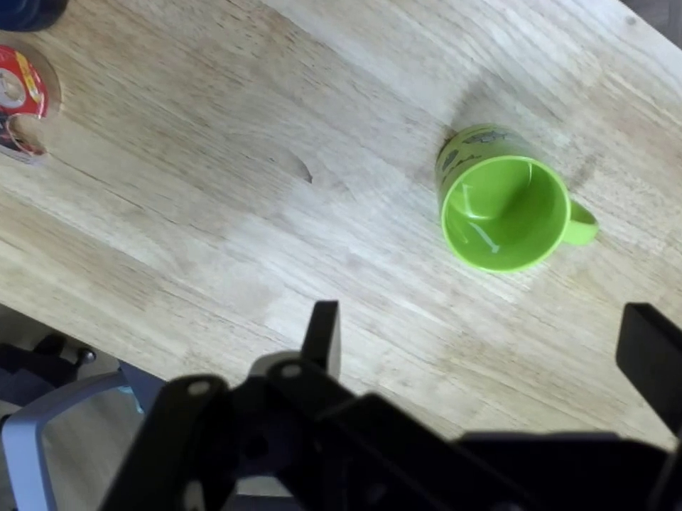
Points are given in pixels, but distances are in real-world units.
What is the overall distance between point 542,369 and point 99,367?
1.286 meters

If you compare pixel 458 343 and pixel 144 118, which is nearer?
pixel 144 118

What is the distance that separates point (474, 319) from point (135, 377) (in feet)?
2.040

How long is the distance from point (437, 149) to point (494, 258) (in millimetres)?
107

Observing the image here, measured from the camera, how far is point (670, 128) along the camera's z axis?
1.282 ft

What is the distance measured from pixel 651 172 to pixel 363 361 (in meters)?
0.314

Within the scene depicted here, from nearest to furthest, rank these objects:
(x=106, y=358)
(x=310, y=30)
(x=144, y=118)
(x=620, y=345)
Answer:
(x=620, y=345) < (x=310, y=30) < (x=144, y=118) < (x=106, y=358)

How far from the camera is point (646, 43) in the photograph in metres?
0.367

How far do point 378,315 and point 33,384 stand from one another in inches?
42.29

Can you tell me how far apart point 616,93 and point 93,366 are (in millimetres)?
1441

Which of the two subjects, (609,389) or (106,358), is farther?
(106,358)

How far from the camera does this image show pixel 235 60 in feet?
1.338

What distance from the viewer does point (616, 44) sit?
370 millimetres

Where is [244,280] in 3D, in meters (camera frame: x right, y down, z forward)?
(-0.089, 0.024, 0.497)

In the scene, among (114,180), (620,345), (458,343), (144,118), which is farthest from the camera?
(458,343)

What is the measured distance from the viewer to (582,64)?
0.379 metres

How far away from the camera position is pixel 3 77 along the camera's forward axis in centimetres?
42.1

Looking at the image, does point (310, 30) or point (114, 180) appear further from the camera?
point (114, 180)

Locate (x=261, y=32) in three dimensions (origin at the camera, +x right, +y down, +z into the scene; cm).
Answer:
(-5.8, -16.7, 39.7)

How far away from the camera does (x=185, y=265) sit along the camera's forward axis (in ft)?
1.630

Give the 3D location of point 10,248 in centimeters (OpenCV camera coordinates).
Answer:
(-30.3, -0.7, 50.9)

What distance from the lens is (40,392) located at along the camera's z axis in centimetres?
127.3

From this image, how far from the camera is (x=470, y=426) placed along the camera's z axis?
55.1cm
